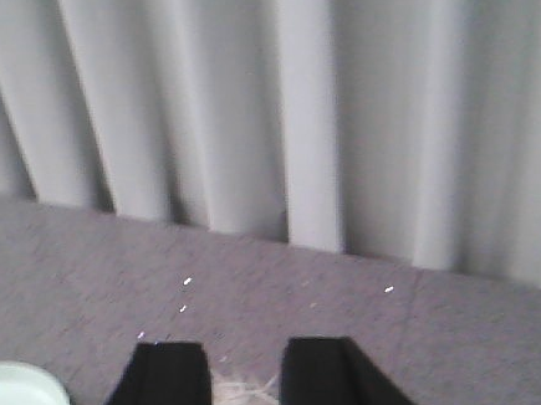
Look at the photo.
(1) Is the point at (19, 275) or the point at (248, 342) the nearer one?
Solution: Going with the point at (248, 342).
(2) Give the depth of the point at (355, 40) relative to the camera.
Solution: Estimated at 0.609 meters.
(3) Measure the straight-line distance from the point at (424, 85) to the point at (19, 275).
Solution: 0.508 meters
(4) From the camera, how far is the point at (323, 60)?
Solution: Close to 0.602 meters.
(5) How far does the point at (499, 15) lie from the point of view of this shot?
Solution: About 0.563 meters.
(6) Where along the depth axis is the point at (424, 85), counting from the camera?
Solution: Close to 0.592 meters.
